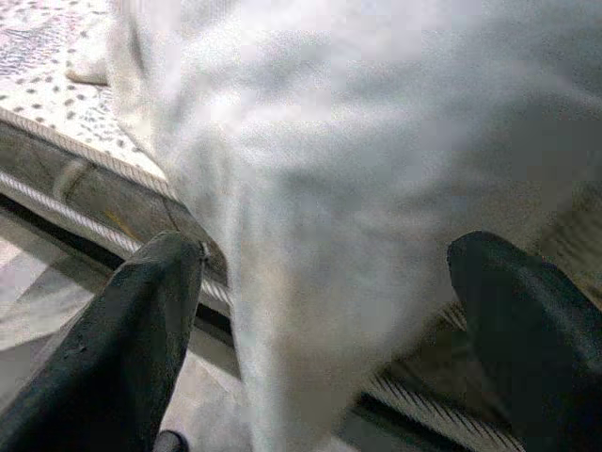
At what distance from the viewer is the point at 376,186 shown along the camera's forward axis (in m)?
0.11

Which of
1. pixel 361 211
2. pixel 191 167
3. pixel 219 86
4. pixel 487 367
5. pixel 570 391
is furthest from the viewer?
pixel 191 167

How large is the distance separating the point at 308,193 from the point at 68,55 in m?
0.35

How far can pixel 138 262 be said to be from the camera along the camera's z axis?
76mm

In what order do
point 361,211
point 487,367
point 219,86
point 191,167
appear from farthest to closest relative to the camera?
point 191,167, point 219,86, point 361,211, point 487,367

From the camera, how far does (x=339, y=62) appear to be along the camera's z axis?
0.337 feet

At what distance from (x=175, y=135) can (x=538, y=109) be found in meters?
0.14

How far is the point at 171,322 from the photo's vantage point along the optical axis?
0.254 ft

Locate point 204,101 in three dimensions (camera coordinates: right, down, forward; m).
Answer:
(-0.037, -0.046, 0.145)

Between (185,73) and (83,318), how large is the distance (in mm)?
119

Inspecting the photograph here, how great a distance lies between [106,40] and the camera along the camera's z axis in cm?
31.8

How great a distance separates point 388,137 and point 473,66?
0.084ft

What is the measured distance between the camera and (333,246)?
0.12 m

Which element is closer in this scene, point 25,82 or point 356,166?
point 356,166

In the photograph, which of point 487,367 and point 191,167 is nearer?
point 487,367

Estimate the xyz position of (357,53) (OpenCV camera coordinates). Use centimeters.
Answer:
(1.5, -4.4, 10.0)

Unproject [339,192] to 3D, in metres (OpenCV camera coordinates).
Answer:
(0.011, -0.009, 0.111)

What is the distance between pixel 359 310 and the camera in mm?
133

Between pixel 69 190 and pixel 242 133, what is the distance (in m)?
0.26

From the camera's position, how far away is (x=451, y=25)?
93 mm

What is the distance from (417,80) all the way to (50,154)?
304mm

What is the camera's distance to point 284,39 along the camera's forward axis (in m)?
0.11

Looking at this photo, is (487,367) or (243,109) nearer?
(487,367)
